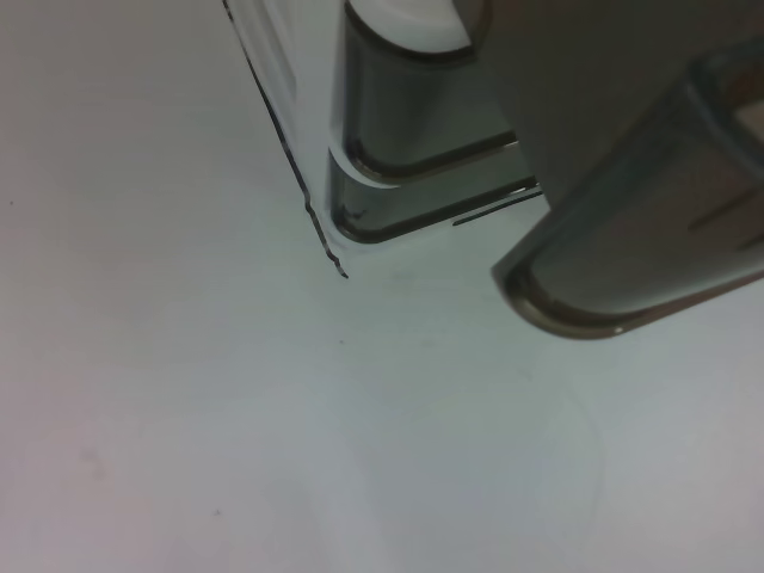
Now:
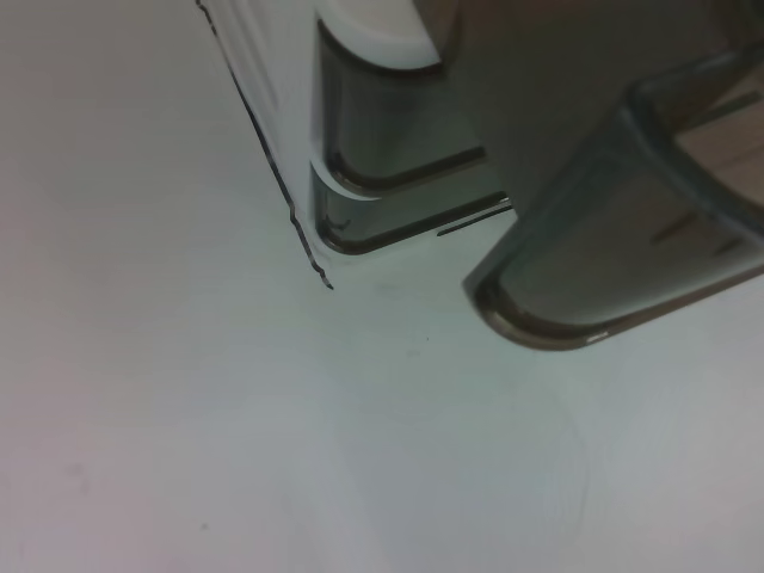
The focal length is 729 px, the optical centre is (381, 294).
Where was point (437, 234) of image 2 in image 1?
[453, 224]
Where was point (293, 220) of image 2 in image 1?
[307, 208]
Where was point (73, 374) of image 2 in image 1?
[87, 361]
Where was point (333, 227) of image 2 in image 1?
[349, 216]
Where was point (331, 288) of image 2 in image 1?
[345, 277]
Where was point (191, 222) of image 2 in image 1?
[206, 210]
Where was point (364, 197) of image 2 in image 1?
[383, 185]
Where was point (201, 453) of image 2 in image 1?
[214, 441]
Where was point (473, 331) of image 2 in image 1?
[488, 322]
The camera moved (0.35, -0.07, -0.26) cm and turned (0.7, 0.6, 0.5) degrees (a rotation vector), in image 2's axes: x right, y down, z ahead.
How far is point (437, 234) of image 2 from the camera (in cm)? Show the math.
Same point in image 1: (453, 224)
Lens distortion: small
With the camera's turn undone = (453, 224) rotated by (-0.7, -0.6, -0.5) degrees = (445, 232)
Disparity in x = 445 - 437 = 8 px, too small to triangulate
Depth ≈ 34.3 cm
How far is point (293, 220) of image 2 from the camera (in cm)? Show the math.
Same point in image 1: (307, 208)
Lens distortion: small
With the camera's turn undone = (307, 208) rotated by (-0.7, -0.6, -0.5) degrees = (299, 218)
Disparity in x = 299 - 293 = 6 px, too small to triangulate
Depth ≈ 34.8 cm
